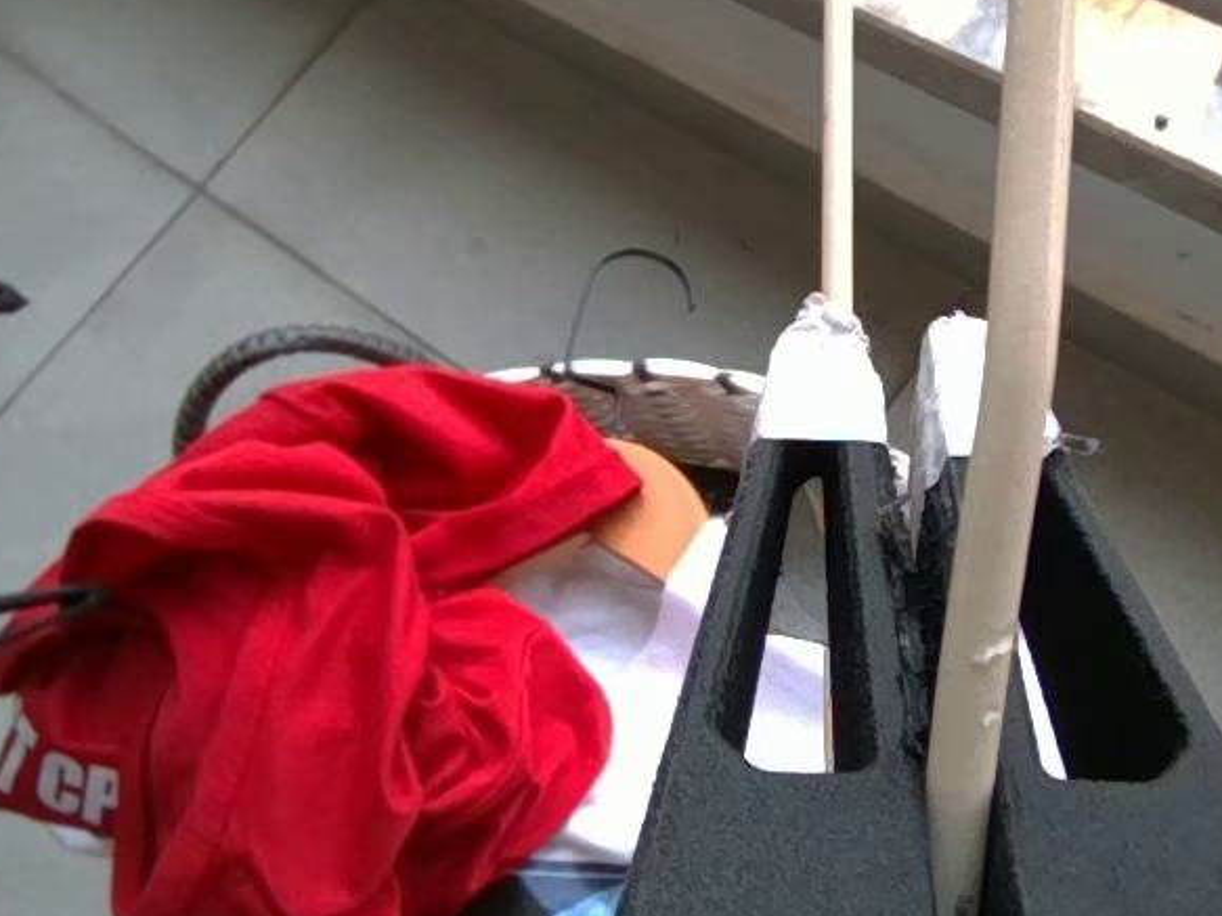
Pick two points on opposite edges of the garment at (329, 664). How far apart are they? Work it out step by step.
True span: about 22.4 cm
Edge pixels: (114, 912), (561, 399)
Span in pixels = sqrt((561 - 114)^2 + (912 - 399)^2) = 680 px
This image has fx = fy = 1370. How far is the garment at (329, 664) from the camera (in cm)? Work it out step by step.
Distance = focal length * true span / span in pixels = 1370 * 22.4 / 680 = 45.1 cm
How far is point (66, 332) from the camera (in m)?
1.091
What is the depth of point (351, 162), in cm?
108.8
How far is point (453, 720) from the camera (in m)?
0.438
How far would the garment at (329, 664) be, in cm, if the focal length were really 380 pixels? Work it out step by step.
Distance = focal length * true span / span in pixels = 380 * 22.4 / 680 = 12.5 cm
